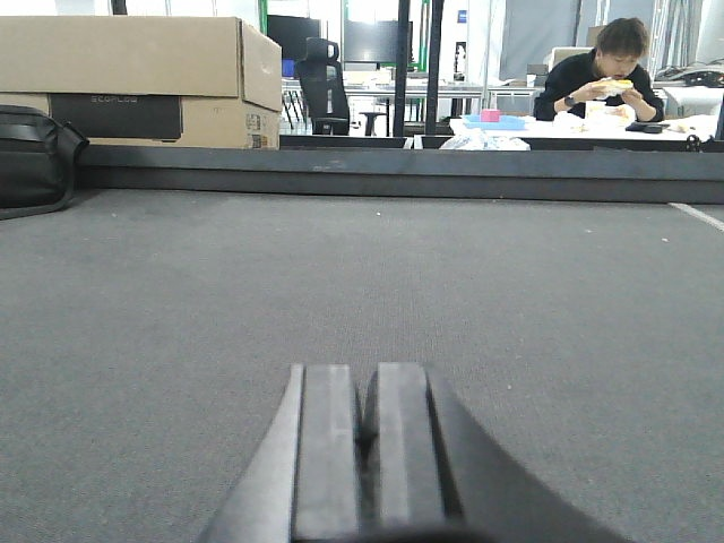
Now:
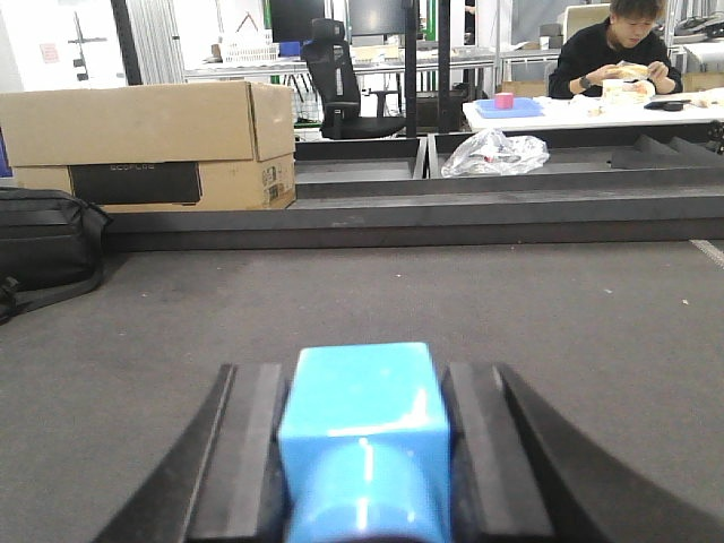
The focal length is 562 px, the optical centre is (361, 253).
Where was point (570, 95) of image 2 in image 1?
[554, 114]
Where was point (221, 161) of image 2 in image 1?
[205, 97]
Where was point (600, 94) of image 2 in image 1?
[583, 113]
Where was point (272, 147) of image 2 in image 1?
[258, 94]
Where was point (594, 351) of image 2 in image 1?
[573, 267]
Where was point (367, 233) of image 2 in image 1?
[348, 180]
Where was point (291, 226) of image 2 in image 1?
[272, 168]
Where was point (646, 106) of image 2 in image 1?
[627, 129]
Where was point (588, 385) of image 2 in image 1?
[567, 288]
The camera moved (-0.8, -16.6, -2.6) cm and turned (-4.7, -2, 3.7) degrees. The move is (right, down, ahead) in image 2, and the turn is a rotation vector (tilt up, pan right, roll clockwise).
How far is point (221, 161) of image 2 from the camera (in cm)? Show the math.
Match in image 1: (205, 97)
Lens distortion: small
With the camera's turn undone = (205, 97) rotated by (4.7, 2, -3.7) degrees = (211, 58)
Parallax in y = 58 − 161 = -103 px
Pixels from centre = 58 − 253 = -195 px
Depth = (focal length × move down − pixels from centre × move ahead) / parallax = (562 × (-16.6) − (-195) × (-2.6)) / (-103) = (-9329.2 − 507) / (-103) = -9836.2 / (-103) = 95.5 cm
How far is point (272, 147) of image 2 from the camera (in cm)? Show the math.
Match in image 1: (258, 94)
Lens distortion: small
With the camera's turn undone = (258, 94) rotated by (4.7, 2, -3.7) degrees = (264, 51)
Parallax in y = 51 − 147 = -96 px
Pixels from centre = 51 − 253 = -202 px
Depth = (focal length × move down − pixels from centre × move ahead) / parallax = (562 × (-16.6) − (-202) × (-2.6)) / (-96) = (-9329.2 − 525.2) / (-96) = -9854.4 / (-96) = 102.6 cm
